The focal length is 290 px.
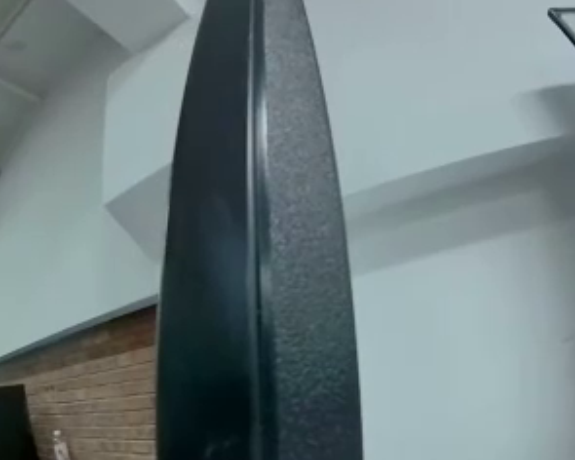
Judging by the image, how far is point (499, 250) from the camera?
0.661 m

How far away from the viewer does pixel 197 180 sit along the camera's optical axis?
7.0 centimetres

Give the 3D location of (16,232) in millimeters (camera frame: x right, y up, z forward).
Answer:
(-1546, 71, 1350)

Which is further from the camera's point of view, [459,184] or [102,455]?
[102,455]

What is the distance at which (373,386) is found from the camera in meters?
0.665

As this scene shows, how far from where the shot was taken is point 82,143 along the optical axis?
127.4 centimetres

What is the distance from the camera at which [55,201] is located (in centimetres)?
123.7

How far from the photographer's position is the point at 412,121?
2.201 ft

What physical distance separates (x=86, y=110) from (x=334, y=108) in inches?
52.36

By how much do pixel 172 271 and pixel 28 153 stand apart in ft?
7.454

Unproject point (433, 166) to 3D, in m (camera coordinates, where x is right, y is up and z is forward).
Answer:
(0.319, 0.149, 0.629)

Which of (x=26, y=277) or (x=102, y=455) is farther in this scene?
(x=26, y=277)

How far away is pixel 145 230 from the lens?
764 millimetres

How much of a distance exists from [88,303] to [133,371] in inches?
12.65

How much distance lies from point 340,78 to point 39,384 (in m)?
1.994

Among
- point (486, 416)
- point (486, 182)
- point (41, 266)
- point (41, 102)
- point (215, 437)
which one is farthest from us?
point (41, 102)

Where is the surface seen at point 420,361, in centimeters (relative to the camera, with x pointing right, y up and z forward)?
(33.7, -31.4, 64.8)

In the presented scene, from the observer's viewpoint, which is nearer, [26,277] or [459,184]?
[459,184]

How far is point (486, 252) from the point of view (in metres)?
0.673

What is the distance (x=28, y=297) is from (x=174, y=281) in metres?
1.684

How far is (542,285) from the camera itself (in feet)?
1.963

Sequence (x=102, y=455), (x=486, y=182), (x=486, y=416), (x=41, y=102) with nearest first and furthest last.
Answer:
1. (x=486, y=416)
2. (x=486, y=182)
3. (x=102, y=455)
4. (x=41, y=102)

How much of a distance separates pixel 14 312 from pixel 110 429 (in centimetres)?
85.7
